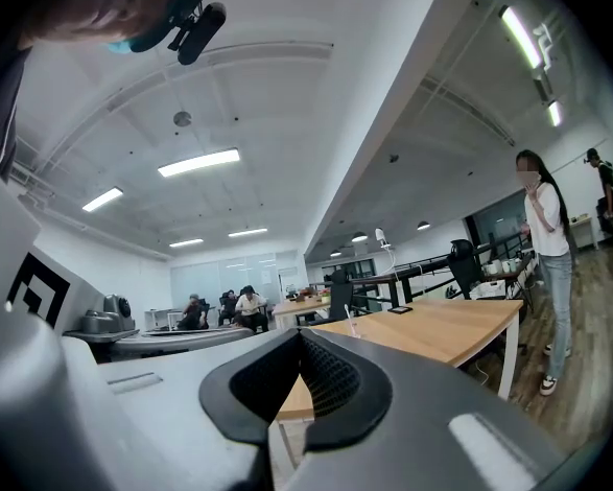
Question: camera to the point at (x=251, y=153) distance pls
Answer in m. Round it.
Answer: Its depth is about 2.64 m.

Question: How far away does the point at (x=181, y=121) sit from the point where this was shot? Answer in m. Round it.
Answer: 1.07 m or so.

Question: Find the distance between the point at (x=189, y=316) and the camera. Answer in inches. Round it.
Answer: Maybe 93 in.

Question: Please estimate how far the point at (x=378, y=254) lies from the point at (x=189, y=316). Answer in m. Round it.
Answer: I'd say 6.70 m.

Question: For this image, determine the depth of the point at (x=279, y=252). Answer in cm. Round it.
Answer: 554 cm, roughly.

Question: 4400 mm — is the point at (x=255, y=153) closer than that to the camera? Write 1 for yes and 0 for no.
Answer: 1

